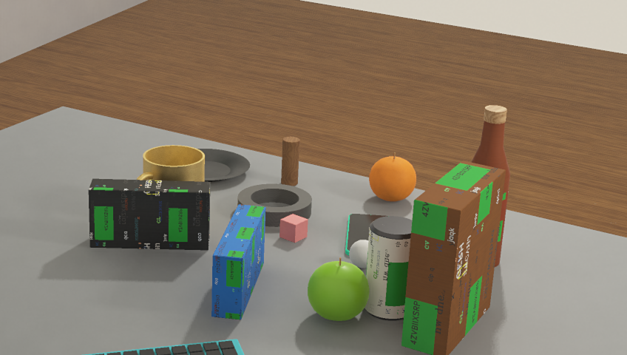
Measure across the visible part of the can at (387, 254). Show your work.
Actual span ≈ 13.3 cm
Opposite edges: (382, 319), (391, 215)
Span in the image = √((391 − 382)² + (319 − 215)²) = 104 px
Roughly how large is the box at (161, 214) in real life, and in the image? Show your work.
Actual span ≈ 17.0 cm
Opposite edges: (89, 213), (209, 215)
Span in the image = √((209 − 89)² + (215 − 213)²) = 120 px
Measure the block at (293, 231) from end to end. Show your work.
Actual span ≈ 4.1 cm
Opposite edges: (293, 242), (294, 214)
Span in the image = √((294 − 293)² + (242 − 214)²) = 28 px
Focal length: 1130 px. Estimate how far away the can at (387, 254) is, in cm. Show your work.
Depth = focal length × actual span / span in the image = 1130 × 13.3 / 104 = 144.5 cm
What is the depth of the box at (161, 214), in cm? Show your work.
Depth = focal length × actual span / span in the image = 1130 × 17.0 / 120 = 160.1 cm
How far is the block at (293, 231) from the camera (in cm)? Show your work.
Depth = focal length × actual span / span in the image = 1130 × 4.1 / 28 = 165.5 cm
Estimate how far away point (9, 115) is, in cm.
459.6
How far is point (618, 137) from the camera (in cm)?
470.2
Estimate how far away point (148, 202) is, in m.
1.600
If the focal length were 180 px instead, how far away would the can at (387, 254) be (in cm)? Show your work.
Depth = focal length × actual span / span in the image = 180 × 13.3 / 104 = 23.0 cm
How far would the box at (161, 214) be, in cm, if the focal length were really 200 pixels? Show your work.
Depth = focal length × actual span / span in the image = 200 × 17.0 / 120 = 28.3 cm
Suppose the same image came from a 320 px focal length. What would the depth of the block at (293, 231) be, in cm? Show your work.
Depth = focal length × actual span / span in the image = 320 × 4.1 / 28 = 46.9 cm
